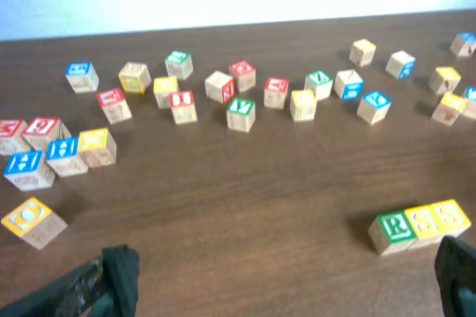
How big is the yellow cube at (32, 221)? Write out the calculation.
Actual span ≈ 4.2 cm
Endpoints: (18, 207), (50, 239)
Apparent span = sqrt((50 - 18)^2 + (239 - 207)^2) = 45 px
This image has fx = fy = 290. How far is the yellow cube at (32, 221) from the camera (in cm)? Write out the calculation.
Distance from the camera = focal length * actual span / apparent span = 290 * 4.2 / 45 = 27.1 cm
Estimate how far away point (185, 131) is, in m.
0.390
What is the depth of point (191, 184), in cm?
33.5
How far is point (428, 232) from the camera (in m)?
0.279
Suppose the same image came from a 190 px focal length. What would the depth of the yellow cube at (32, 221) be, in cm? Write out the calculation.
Distance from the camera = focal length * actual span / apparent span = 190 * 4.2 / 45 = 17.7 cm
